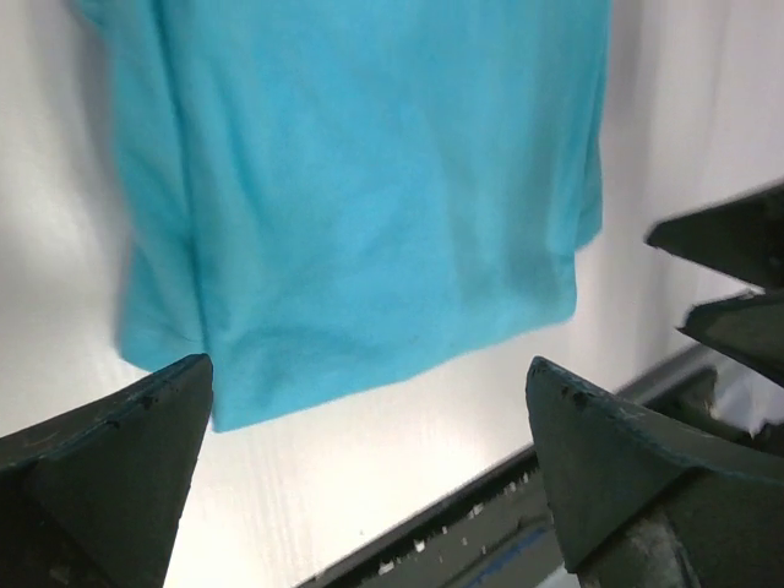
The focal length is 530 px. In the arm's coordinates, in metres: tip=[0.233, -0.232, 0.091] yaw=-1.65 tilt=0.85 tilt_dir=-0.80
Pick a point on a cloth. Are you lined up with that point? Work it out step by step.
Cloth: pixel (355, 137)
Where the gripper would land if it went straight down: (256, 307)
Error right in the picture ≈ 0.046 m
Error up in the picture ≈ 0.063 m
Picture right, in the arm's axes = (cos(yaw), sin(yaw)) = (cos(-1.65), sin(-1.65)) = (-0.079, -0.997)
Picture up, in the arm's axes = (-sin(yaw), cos(yaw)) = (0.997, -0.079)
Move = error right × picture right + error up × picture up = 0.046 × (-0.079, -0.997) + 0.063 × (0.997, -0.079) = (0.059, -0.051) m
New position = tip + move = (0.233, -0.232) + (0.059, -0.051) = (0.292, -0.283) m
Distance to move = √(0.059² + (-0.051)²) = 0.078 m
Lined up (within 0.02 m)? 0.078 ≥ 0.02, so no
